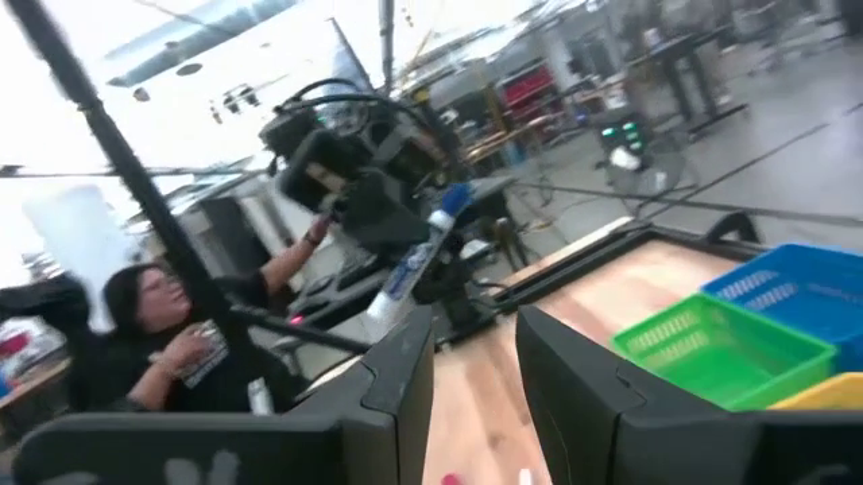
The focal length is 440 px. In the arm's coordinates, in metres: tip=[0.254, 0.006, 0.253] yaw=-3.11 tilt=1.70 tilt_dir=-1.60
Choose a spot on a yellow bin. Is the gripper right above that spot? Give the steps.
Yellow bin: at (838, 395)
Going straight down, the gripper lands: below the picture
Offset right in the picture ≈ 0.192 m
Offset up in the picture ≈ 0.162 m
Picture right, in the arm's axes = (cos(yaw), sin(yaw)) = (cos(-3.11), sin(-3.11)) = (-1.000, -0.032)
Picture up, in the arm's axes = (-sin(yaw), cos(yaw)) = (0.032, -1.000)
Move = offset right × picture right + offset up × picture up = 0.192 × (-1.000, -0.032) + 0.162 × (0.032, -1.000) = (-0.187, -0.168) m
New position = tip + move = (0.254, 0.006) + (-0.187, -0.168) = (0.067, -0.162) m
Length of the move = √((-0.187)² + (-0.168)²) = 0.251 m
Lined up (within 0.02 m)? 0.251 ≥ 0.02, so no
